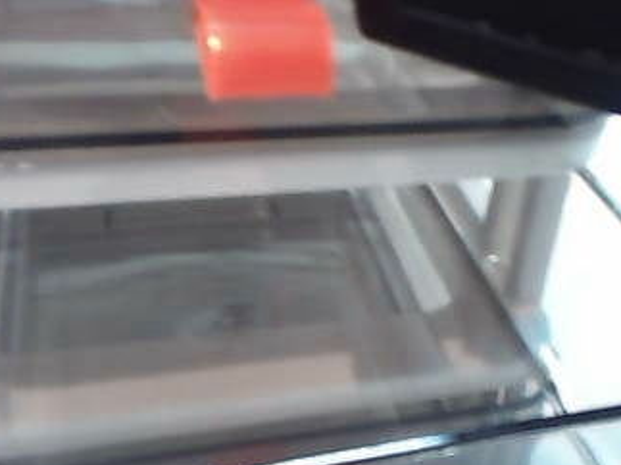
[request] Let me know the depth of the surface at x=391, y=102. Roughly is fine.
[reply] It's roughly 131mm from the lens.
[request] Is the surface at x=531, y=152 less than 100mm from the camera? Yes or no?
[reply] No.
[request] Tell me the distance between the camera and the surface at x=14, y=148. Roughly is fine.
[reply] 127mm from the camera.
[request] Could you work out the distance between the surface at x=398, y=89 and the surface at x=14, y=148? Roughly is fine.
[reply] That's roughly 54mm.
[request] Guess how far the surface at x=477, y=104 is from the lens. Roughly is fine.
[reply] Roughly 133mm from the viewpoint.
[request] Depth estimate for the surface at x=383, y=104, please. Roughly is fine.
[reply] I'd estimate 131mm.
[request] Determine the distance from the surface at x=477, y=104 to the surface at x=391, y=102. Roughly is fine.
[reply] Roughly 14mm.
